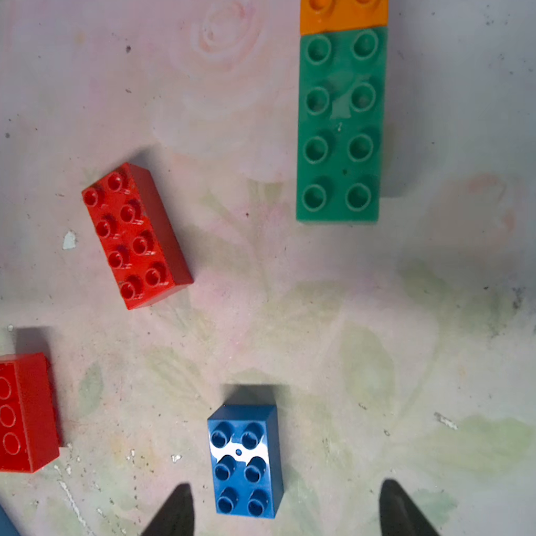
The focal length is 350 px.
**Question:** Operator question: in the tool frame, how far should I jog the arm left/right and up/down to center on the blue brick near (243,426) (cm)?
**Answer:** You'd move 1.8 cm left and 4.6 cm down.

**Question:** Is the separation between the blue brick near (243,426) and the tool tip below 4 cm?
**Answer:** no

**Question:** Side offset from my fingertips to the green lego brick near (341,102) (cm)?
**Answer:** Around 2.2 cm right.

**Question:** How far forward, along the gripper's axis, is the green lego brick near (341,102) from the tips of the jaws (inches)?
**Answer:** That'd be 3.3 in.

